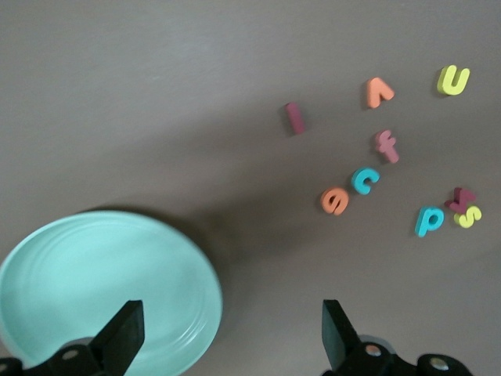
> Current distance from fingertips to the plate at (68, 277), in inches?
8.0 inches.
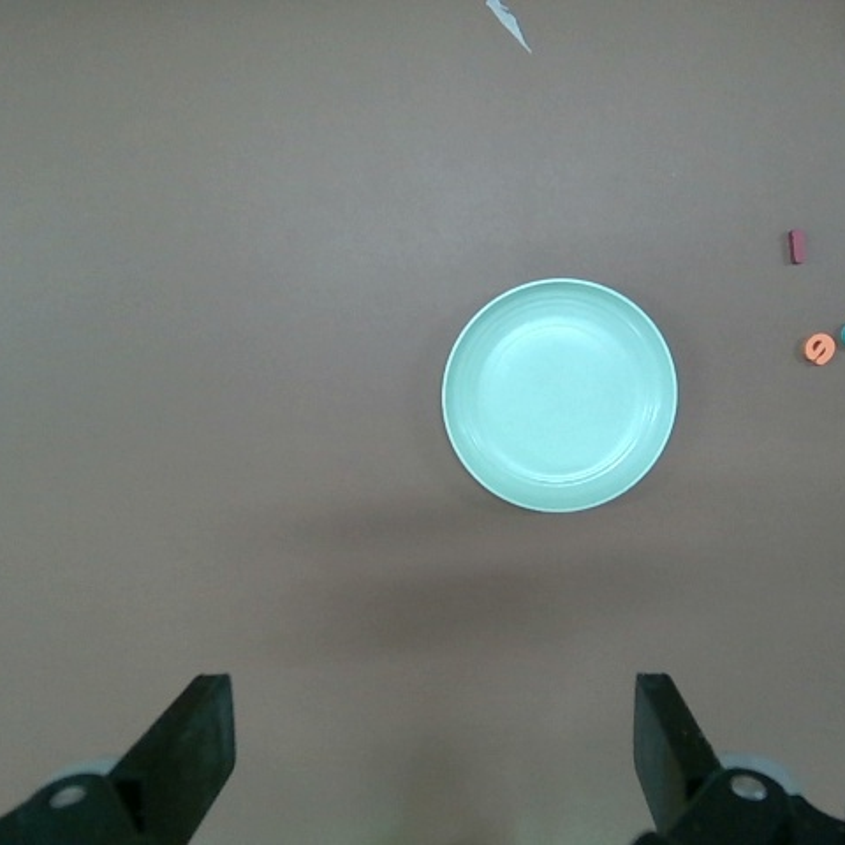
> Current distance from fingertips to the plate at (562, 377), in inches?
17.5 inches.
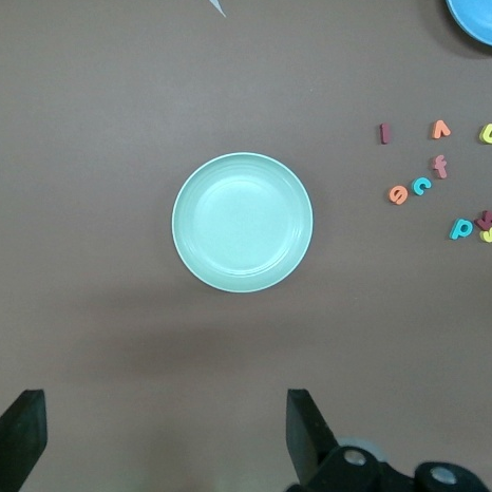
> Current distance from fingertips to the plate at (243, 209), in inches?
17.5 inches.
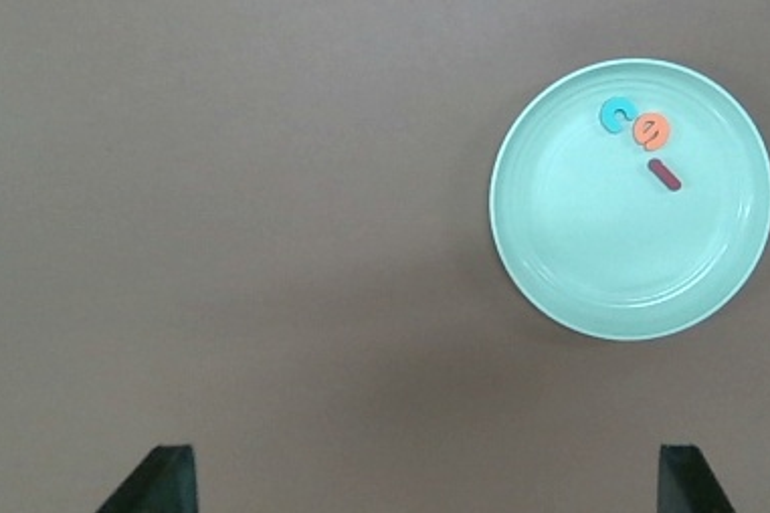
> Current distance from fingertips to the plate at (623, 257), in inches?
16.3 inches.
